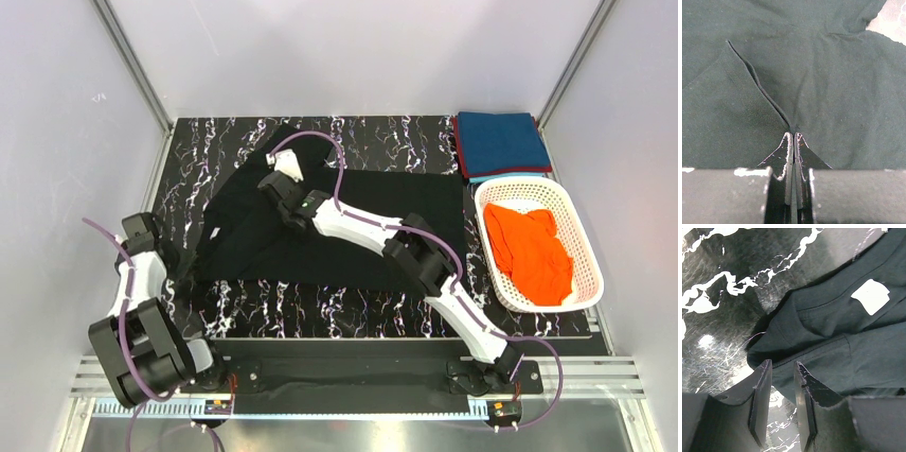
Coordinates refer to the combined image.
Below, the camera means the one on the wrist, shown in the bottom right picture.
Is the white label at pixel (870, 296) further left than the gripper is? No.
How far are the gripper fingertips from the black cloth at pixel (877, 344) (metres)? Just the number. 0.128
Along the gripper's pointing direction, would the white label at pixel (870, 296) lie beyond a 0.09 meters advance? No.
